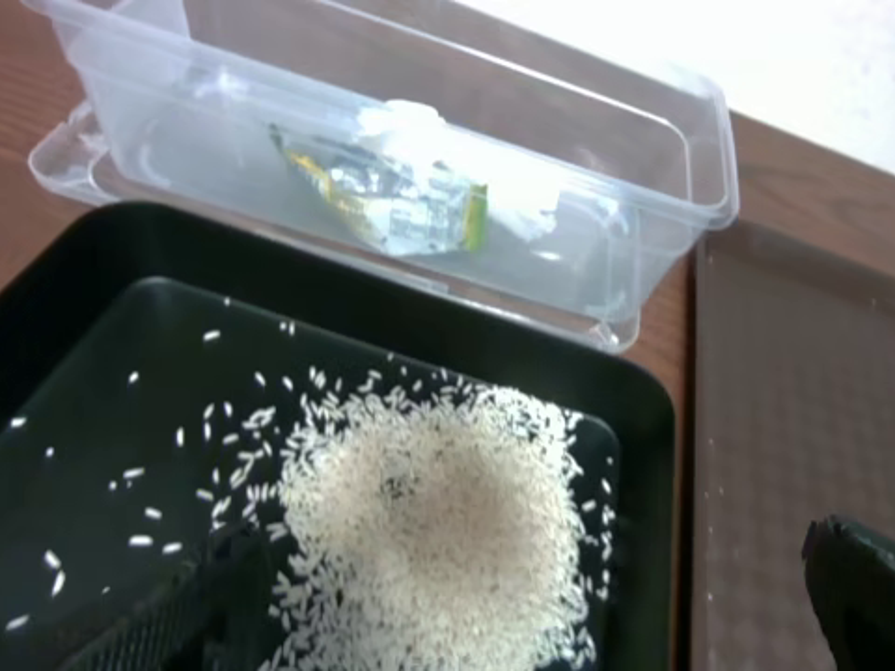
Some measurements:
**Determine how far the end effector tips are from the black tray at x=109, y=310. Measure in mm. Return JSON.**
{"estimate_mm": 264}

